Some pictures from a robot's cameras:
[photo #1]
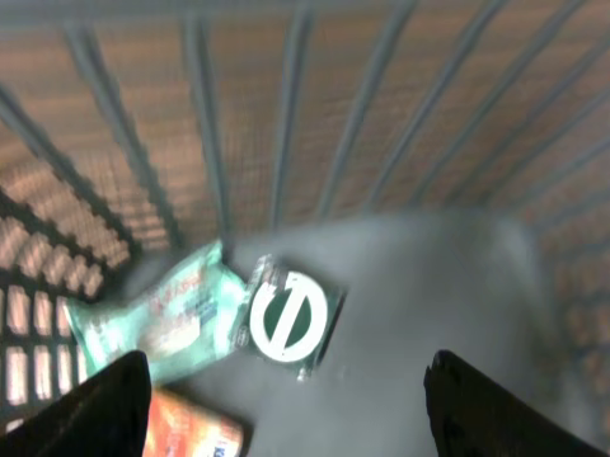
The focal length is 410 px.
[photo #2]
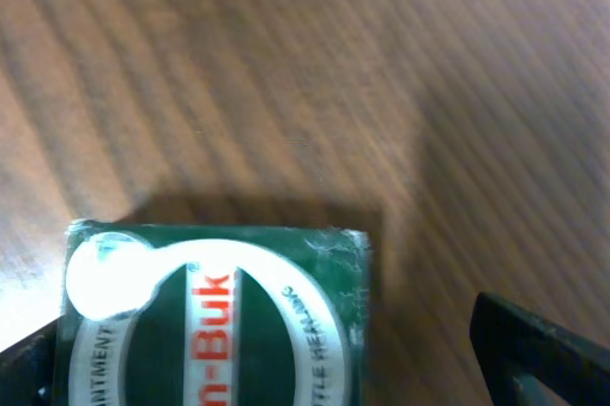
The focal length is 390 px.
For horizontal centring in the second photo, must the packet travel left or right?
Right.
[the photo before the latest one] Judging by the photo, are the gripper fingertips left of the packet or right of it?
Right.
